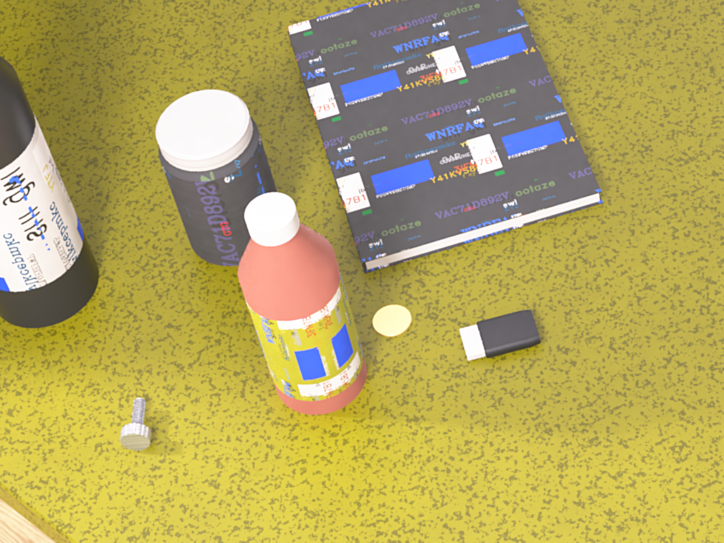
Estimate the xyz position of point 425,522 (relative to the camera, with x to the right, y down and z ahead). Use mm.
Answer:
(38, 151, 1219)

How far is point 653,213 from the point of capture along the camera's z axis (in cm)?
134.2

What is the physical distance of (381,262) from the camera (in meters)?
1.350

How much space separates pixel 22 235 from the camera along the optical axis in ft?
4.271

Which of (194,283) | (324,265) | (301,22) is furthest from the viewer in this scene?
(301,22)

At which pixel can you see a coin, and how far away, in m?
(392,321), 1.319 m

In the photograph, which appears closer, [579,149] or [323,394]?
[323,394]

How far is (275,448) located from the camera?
127.3 cm

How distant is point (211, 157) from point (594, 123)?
0.281m

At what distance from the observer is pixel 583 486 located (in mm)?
1216

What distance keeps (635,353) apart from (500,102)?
233mm

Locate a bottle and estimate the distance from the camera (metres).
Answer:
[300, 309], 1.204 metres

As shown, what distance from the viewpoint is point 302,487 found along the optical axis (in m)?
1.250

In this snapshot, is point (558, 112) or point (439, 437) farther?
point (558, 112)

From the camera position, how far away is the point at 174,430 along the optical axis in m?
1.295

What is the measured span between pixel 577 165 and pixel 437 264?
0.385ft

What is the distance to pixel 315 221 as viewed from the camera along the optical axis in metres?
1.389

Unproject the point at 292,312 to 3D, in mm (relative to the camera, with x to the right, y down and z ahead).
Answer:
(-41, 24, 1204)

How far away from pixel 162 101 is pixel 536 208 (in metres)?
0.310
